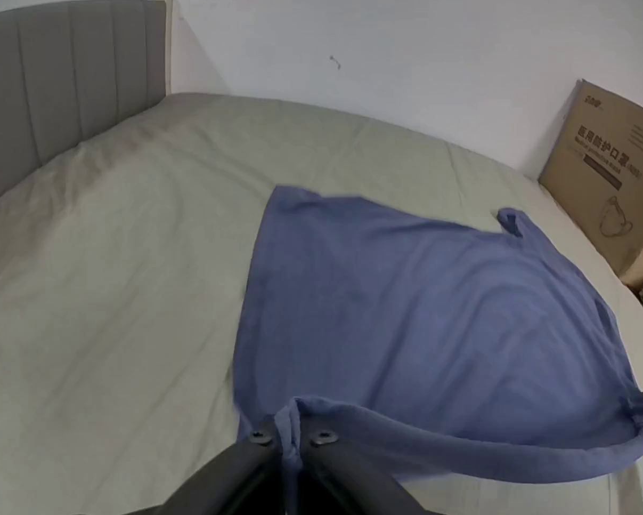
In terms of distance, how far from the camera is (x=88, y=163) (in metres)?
0.444

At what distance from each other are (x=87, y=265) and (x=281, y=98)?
3.035 feet

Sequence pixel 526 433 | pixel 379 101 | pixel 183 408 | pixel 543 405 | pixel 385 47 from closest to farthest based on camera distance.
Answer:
1. pixel 183 408
2. pixel 526 433
3. pixel 543 405
4. pixel 385 47
5. pixel 379 101

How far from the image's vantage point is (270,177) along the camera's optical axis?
48.5cm

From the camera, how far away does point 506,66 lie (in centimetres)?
82.8

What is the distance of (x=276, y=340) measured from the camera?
258mm

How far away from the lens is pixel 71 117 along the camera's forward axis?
0.481 meters

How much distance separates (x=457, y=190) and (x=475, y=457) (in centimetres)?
57.2

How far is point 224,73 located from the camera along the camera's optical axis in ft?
3.026

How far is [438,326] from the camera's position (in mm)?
308

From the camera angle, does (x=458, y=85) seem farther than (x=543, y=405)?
Yes

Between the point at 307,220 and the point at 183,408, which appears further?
the point at 307,220

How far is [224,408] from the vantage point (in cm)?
20.1

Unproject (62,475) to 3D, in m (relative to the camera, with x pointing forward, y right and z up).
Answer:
(0.120, -0.184, -0.153)

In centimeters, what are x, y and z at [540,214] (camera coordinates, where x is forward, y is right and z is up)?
(71.6, 62.4, 13.5)

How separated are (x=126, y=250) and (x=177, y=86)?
0.954 metres

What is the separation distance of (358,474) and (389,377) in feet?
0.649

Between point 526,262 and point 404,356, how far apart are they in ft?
1.207

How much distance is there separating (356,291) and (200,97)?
917 millimetres

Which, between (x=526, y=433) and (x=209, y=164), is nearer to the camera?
(x=526, y=433)

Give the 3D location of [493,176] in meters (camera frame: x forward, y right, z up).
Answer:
(0.844, 0.543, 0.263)

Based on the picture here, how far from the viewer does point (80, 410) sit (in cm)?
16.2

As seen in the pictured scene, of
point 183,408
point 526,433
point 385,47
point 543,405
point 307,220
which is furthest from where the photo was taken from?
point 385,47
